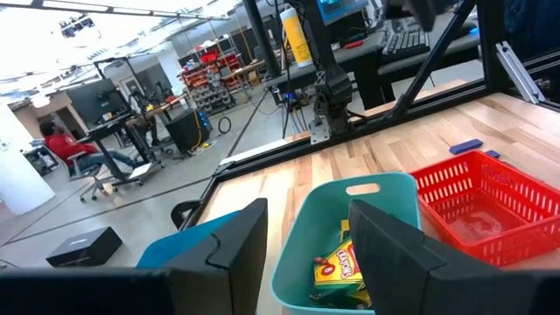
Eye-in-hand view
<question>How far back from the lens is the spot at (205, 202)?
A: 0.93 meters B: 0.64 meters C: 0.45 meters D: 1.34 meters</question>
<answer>B</answer>
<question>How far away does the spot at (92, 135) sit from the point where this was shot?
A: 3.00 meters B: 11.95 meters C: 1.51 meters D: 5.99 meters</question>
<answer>A</answer>
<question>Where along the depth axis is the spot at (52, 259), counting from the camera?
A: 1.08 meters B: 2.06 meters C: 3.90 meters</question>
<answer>B</answer>
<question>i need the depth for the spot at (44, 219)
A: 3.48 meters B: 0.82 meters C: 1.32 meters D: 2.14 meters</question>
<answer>A</answer>
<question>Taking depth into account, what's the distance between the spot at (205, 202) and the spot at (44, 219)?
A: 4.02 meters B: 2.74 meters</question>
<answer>A</answer>
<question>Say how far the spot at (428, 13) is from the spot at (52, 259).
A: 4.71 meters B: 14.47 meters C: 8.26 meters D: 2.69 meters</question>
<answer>D</answer>
